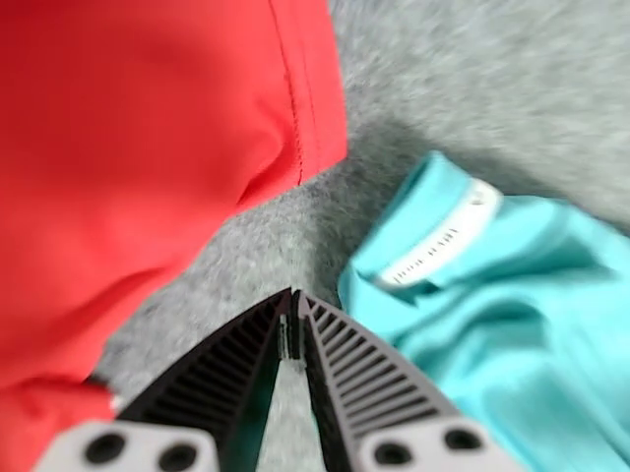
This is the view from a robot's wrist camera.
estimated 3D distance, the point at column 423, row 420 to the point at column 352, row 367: 1.9 cm
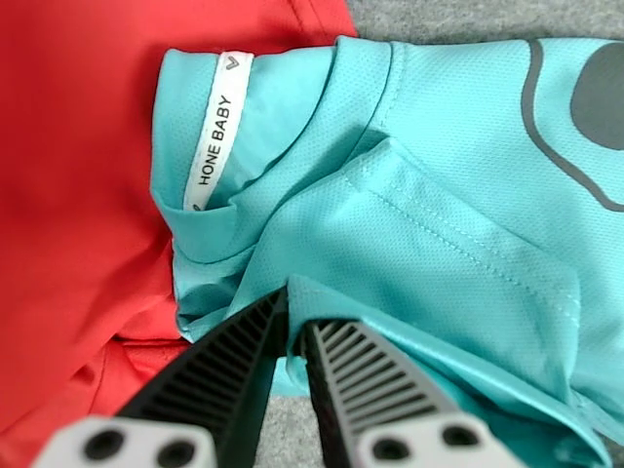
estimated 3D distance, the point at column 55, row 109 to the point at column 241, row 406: 11.8 cm
